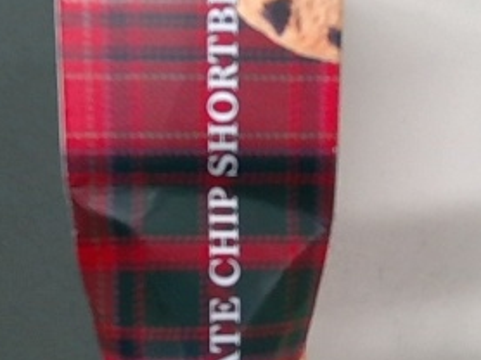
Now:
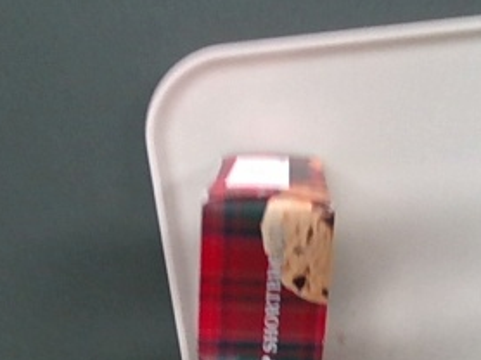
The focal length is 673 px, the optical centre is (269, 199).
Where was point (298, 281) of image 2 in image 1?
moved
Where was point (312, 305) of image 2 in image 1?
moved
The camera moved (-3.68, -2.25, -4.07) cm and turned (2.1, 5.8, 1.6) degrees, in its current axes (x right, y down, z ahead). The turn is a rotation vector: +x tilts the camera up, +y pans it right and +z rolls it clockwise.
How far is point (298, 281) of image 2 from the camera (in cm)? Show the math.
Same point in image 1: it moved, so can't triangulate
Depth ≈ 18.7 cm
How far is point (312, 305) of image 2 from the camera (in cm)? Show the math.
Same point in image 1: it moved, so can't triangulate
Depth ≈ 19.1 cm
